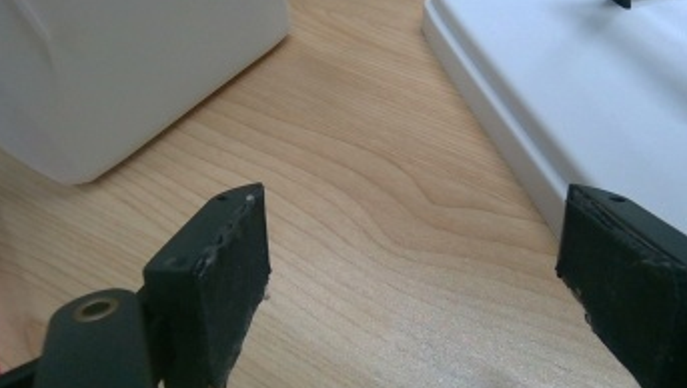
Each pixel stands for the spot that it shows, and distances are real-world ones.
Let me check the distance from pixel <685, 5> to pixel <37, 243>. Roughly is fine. I get 32 centimetres.
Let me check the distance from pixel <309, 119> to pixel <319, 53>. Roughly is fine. I get 6 centimetres.
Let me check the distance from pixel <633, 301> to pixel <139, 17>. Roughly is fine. I get 20 centimetres.
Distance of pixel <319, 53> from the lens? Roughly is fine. 26 centimetres.
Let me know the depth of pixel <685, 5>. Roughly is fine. Depth: 20 centimetres.
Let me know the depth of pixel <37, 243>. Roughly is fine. It's 19 centimetres away.
